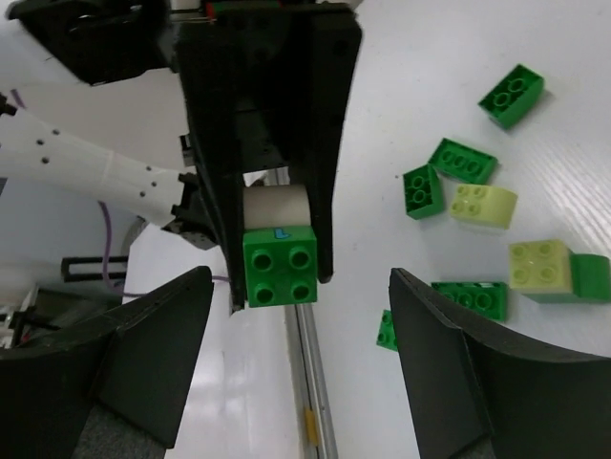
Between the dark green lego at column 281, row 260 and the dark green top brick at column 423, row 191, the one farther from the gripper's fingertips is the dark green top brick.
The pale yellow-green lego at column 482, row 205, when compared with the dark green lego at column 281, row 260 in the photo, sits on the right.
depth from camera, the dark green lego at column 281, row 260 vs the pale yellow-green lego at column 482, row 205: closer
